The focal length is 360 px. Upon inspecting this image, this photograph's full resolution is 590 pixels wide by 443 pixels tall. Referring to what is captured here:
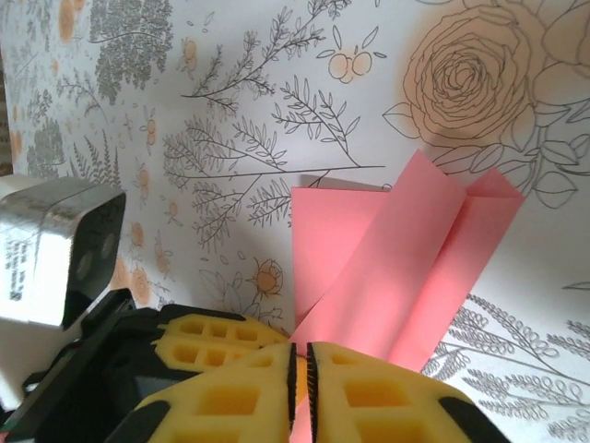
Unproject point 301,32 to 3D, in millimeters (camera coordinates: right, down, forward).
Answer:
(2, -78, 148)

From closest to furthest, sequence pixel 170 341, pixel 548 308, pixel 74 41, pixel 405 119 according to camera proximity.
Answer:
pixel 548 308 → pixel 405 119 → pixel 170 341 → pixel 74 41

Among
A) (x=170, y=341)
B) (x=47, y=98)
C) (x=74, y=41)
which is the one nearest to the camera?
(x=170, y=341)

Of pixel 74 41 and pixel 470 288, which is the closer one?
pixel 470 288

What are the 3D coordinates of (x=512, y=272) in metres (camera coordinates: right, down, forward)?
(0.063, 0.015, 0.105)

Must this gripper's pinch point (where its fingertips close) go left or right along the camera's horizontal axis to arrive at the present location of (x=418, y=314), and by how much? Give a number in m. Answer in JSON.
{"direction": "right", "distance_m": 0.040}

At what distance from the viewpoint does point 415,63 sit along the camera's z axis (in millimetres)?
118

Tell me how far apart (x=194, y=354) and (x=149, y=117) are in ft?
0.540

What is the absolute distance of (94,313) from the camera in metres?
0.169

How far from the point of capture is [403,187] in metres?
0.122

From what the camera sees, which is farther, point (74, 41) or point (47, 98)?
point (47, 98)

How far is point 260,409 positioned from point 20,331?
0.123m

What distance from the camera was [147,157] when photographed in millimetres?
245

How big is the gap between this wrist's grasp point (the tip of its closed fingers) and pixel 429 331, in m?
0.052

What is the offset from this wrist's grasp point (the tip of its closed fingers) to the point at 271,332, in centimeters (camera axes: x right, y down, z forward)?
(-1.3, 1.6, 7.3)

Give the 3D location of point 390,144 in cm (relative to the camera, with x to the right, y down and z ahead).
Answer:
(3.3, -2.7, 12.7)

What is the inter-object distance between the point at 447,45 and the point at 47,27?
415mm

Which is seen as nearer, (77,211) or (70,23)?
(77,211)

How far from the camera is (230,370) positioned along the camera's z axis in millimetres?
74

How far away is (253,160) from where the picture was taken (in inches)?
6.88

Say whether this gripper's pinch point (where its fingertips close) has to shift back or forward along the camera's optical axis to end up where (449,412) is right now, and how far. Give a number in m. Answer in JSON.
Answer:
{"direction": "back", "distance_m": 0.035}

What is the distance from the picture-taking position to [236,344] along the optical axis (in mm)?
152

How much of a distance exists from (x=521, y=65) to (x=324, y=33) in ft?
0.239

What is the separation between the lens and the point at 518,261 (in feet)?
0.340

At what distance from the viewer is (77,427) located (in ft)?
0.384

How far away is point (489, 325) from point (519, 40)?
0.272 ft

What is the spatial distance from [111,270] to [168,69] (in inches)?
5.23
